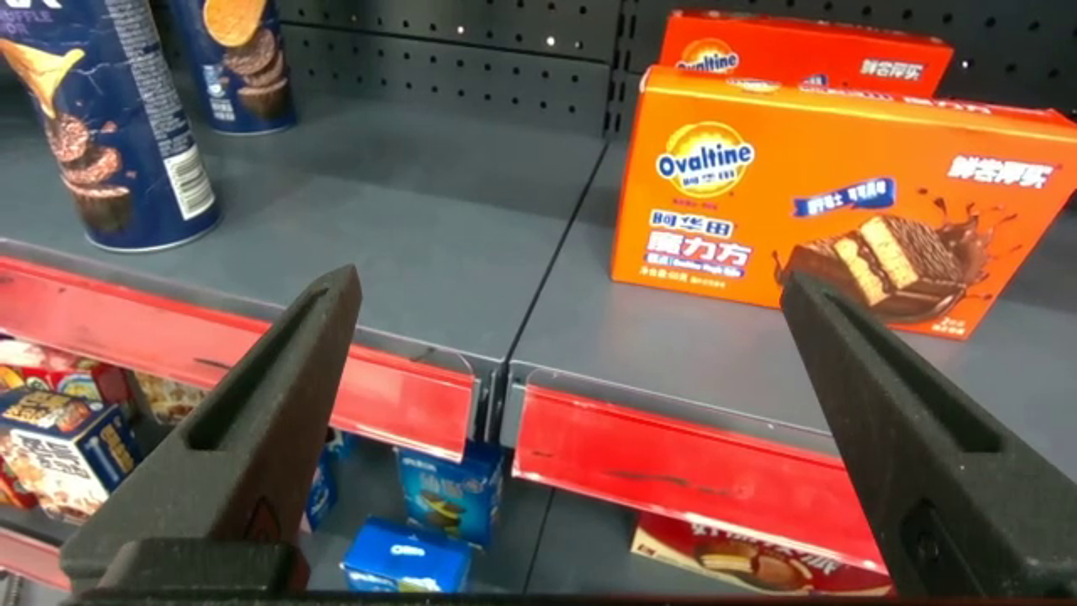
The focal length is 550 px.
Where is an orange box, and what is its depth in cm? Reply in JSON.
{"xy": [795, 51], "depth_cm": 35.2}
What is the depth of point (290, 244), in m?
0.307
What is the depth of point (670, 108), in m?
0.230
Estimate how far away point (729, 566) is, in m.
0.574
